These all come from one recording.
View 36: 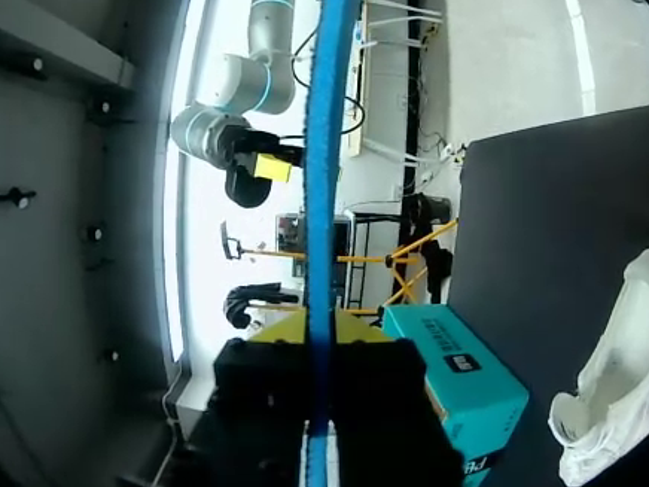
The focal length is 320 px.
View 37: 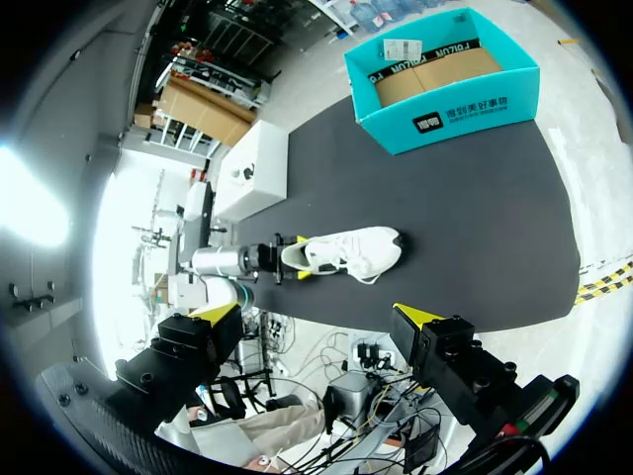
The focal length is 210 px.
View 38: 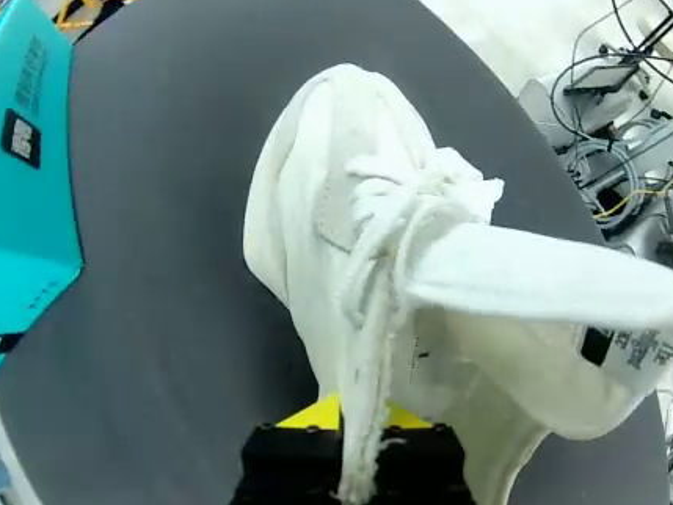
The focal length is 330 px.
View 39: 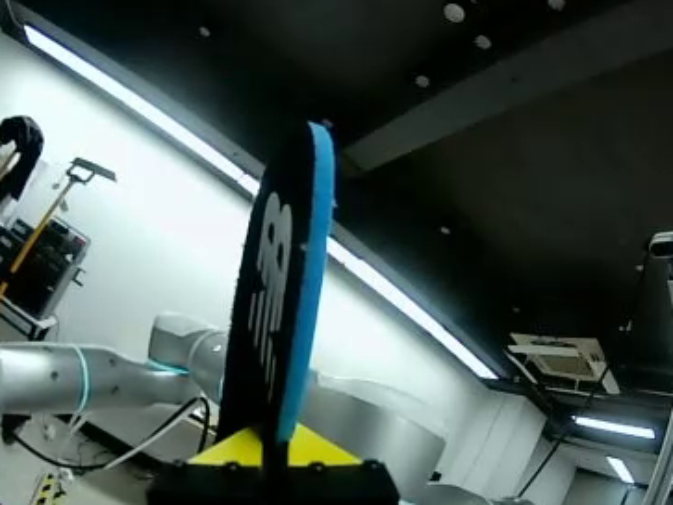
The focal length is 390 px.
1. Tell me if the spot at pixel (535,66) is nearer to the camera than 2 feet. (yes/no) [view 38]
No
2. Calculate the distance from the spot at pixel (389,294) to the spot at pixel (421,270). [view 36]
2.6 feet
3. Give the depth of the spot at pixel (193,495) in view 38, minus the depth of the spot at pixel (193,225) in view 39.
-9.4 feet
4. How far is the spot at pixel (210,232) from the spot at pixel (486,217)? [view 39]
8.0 feet
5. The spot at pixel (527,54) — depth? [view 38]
3.6 feet
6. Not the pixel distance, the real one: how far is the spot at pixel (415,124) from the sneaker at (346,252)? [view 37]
1.0 feet
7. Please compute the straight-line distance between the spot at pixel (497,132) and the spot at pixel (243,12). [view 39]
6.6 feet
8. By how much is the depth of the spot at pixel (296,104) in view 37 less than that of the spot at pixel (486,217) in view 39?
3.6 feet
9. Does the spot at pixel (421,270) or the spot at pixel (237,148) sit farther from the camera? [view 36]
The spot at pixel (421,270)
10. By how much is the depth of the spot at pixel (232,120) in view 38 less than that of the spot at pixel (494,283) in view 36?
0.9 feet
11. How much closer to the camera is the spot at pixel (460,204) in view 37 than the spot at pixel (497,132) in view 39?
7.2 feet
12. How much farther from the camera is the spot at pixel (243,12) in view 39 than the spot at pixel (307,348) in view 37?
2.9 feet
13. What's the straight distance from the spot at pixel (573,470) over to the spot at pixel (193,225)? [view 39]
26.0 feet
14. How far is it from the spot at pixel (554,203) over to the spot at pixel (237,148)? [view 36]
1.5 feet
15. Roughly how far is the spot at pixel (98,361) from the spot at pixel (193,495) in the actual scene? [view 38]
0.5 feet
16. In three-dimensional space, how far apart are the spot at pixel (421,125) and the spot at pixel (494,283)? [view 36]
9.4 feet
